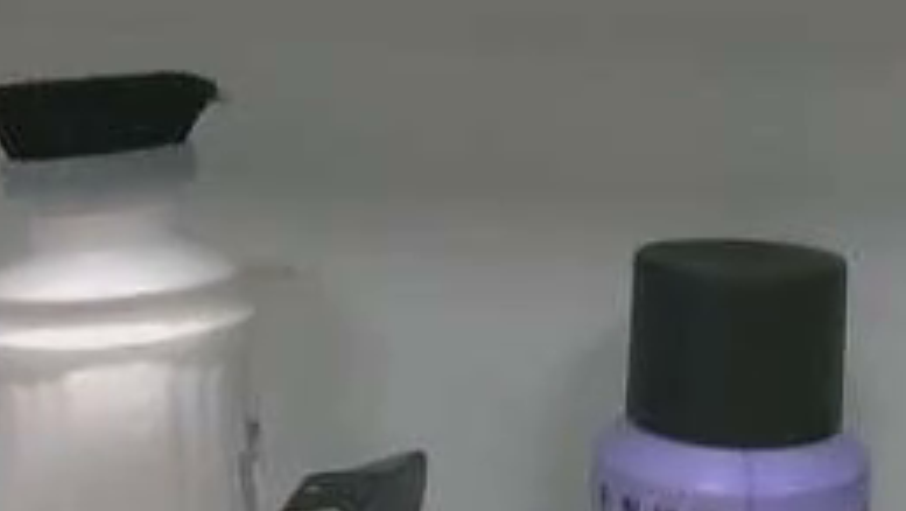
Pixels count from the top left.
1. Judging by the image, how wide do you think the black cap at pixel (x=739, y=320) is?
approximately 3.3 cm
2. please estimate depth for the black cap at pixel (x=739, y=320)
approximately 20.4 cm
